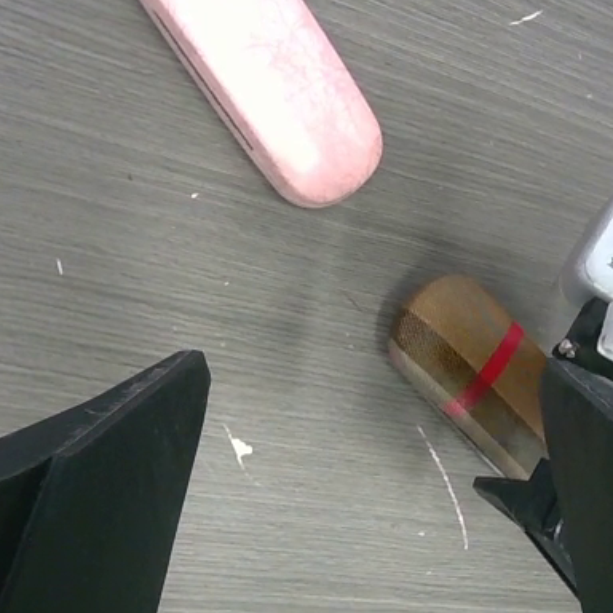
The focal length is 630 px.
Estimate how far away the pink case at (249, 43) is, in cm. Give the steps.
True span ~ 6.1 cm
Edges: (197, 80), (304, 5)
Span in the image = sqrt((304 - 197)**2 + (80 - 5)**2) = 131 px
Depth = focal length * true span / span in the image = 630 * 6.1 / 131 = 29.3 cm
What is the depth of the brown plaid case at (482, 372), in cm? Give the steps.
True span ~ 5.9 cm
Edges: (442, 412), (522, 334)
Span in the image = sqrt((522 - 442)**2 + (412 - 334)**2) = 112 px
Depth = focal length * true span / span in the image = 630 * 5.9 / 112 = 33.2 cm
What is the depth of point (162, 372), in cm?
12.7
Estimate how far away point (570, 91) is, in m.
0.379
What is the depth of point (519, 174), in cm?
36.7
